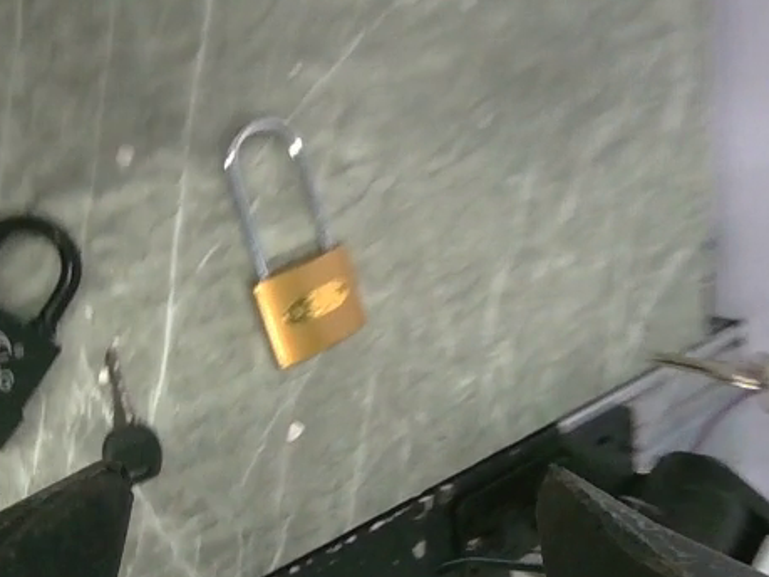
1. Should the camera pan left to bring the key at (134, 445) to the centre of the shot?
[a] yes
[b] no
a
2. With pixel columns counted from the left edge, is the key at (134, 445)'s column minus the centre column positive or negative?
[a] positive
[b] negative
b
